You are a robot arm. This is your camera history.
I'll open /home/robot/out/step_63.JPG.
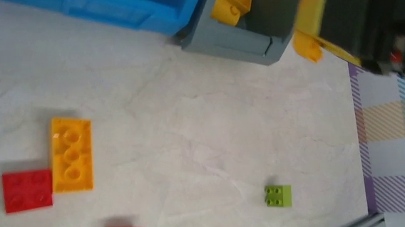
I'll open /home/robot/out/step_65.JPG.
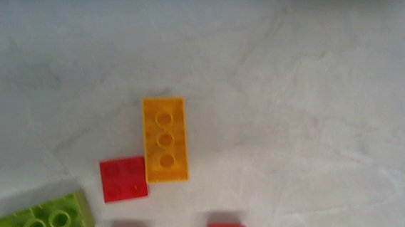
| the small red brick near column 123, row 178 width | 30 millimetres |
